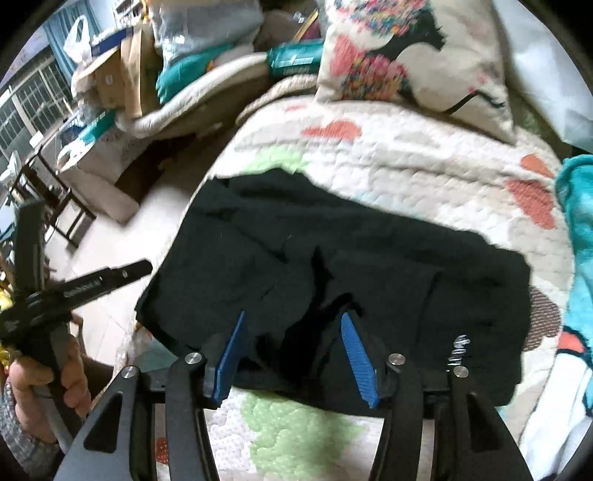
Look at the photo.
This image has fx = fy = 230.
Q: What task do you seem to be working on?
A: Folding a black garment
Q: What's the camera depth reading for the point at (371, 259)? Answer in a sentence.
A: Measured from the camera, the point at (371, 259) is 7.1 inches away.
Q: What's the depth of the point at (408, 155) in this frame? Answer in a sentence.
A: Looking through the camera, the point at (408, 155) is about 9.3 inches away.
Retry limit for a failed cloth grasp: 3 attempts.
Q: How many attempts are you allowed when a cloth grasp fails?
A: I am allowed 3 attempts.
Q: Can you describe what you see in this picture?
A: A folded black garment lies on a cream patterned quilted cover in front of my gripper, with a decorated cushion behind it, a cluttered room in the background and a hand holding another gripper device at the left.
